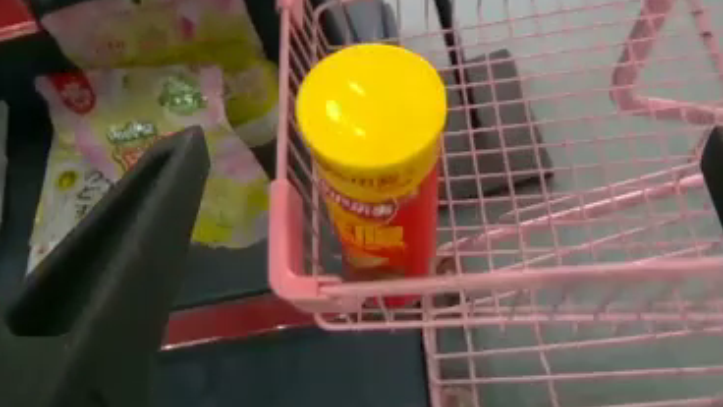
- the surface at (4, 69) vs the surface at (321, 83) closest: The surface at (321, 83).
- the yellow lid at (372, 162) vs the surface at (240, 67) closest: The yellow lid at (372, 162).
- the surface at (462, 341) vs the surface at (81, 168) closest: The surface at (81, 168).
- the surface at (167, 111) vs the surface at (301, 205) closest: The surface at (301, 205).
